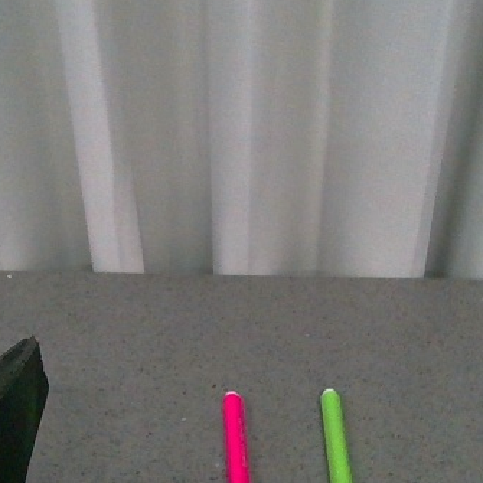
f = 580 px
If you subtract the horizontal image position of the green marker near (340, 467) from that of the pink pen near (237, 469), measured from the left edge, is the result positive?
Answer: No
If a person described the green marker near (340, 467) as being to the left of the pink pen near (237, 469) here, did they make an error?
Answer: Yes
